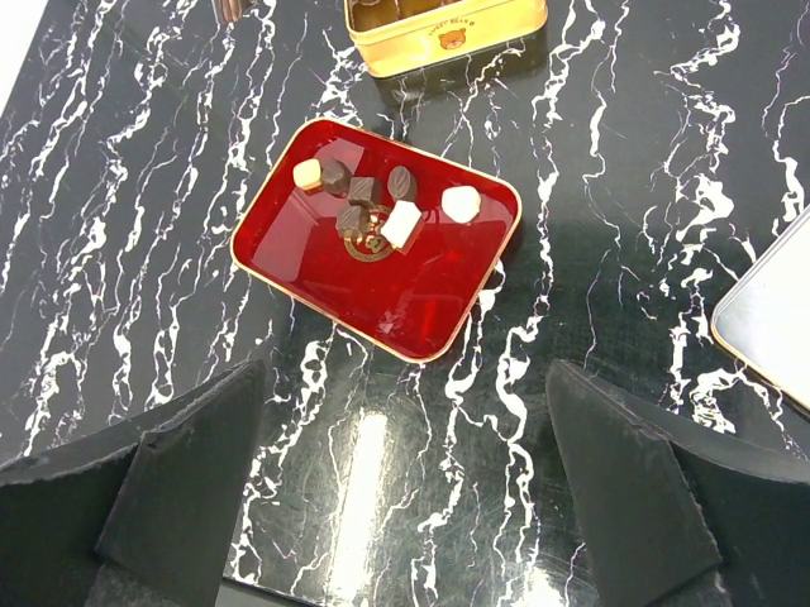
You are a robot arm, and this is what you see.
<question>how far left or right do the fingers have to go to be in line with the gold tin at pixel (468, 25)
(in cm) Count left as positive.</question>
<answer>-6</answer>
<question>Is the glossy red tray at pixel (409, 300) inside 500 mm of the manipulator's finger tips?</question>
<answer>Yes</answer>
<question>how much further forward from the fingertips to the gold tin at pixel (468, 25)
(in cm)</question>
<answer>40</answer>
